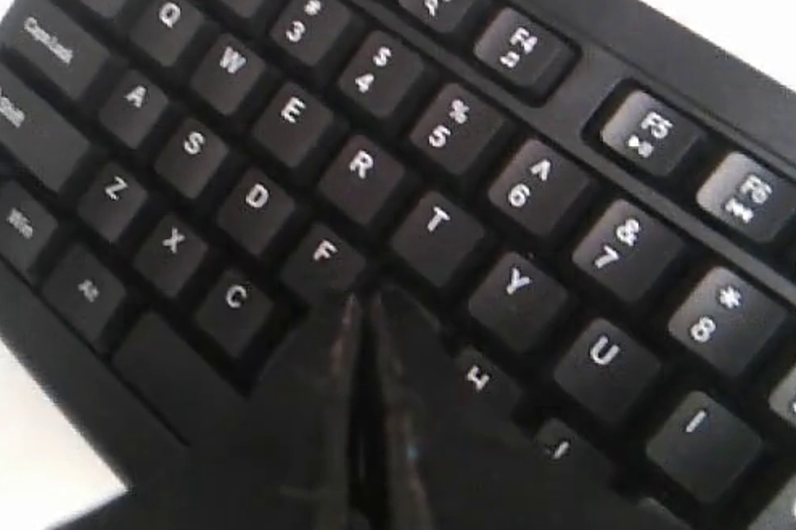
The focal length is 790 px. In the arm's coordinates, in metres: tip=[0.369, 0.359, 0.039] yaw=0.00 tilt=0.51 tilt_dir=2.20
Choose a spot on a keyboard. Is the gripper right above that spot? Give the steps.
Keyboard: at (282, 76)
Where the gripper would land: (413, 353)
Offset right in the image: about -0.032 m
Offset up in the image: about 0.055 m
Image right, in the arm's axes = (cos(yaw), sin(yaw)) = (cos(0.00), sin(0.00)) = (1.000, 0.000)
Image up, in the arm's axes = (-sin(yaw), cos(yaw)) = (0.000, 1.000)
Move = offset right * image right + offset up * image up = -0.032 * (1.000, 0.000) + 0.055 * (0.000, 1.000) = (-0.032, 0.055) m
New position = tip + move = (0.369, 0.359) + (-0.032, 0.055) = (0.337, 0.414) m
Length of the move = sqrt((-0.032)^2 + 0.055^2) = 0.064 m
Lined up (within 0.02 m)? 0.064 >= 0.02, so no
